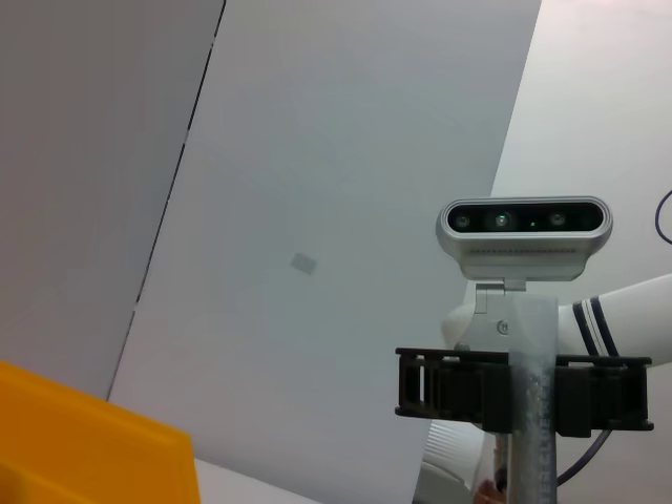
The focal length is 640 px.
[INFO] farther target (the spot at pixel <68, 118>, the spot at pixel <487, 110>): the spot at pixel <487, 110>
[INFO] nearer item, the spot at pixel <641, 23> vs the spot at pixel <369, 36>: the spot at pixel <369, 36>
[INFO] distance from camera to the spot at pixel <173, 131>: 819 mm
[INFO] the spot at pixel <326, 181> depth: 825 mm
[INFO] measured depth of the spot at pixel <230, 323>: 828 mm
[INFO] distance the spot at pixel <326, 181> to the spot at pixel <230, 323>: 223 mm
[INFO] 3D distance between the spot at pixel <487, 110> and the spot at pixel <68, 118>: 489 mm
